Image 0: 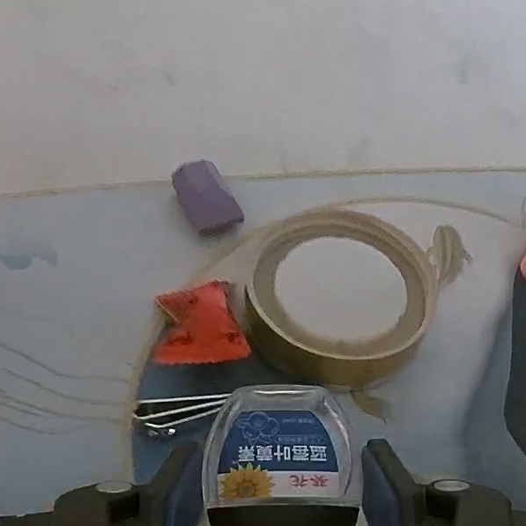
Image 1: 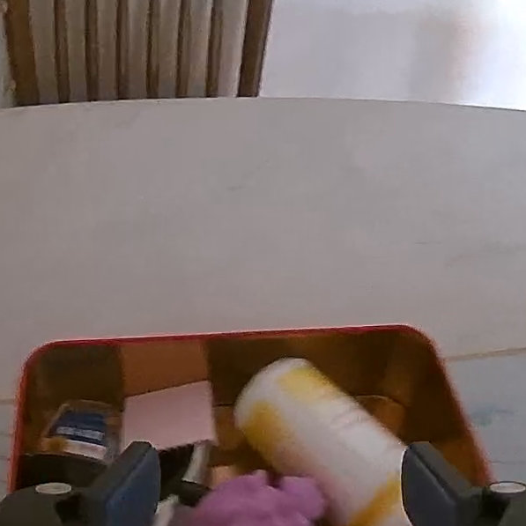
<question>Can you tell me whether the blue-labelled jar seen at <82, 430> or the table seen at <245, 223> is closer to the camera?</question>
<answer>blue-labelled jar</answer>
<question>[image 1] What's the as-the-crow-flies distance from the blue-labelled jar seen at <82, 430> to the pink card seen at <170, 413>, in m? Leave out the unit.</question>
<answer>0.041</answer>
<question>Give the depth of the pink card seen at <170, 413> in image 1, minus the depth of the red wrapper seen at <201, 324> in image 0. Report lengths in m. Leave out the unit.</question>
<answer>0.054</answer>
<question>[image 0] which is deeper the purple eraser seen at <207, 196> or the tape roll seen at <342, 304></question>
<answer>purple eraser</answer>
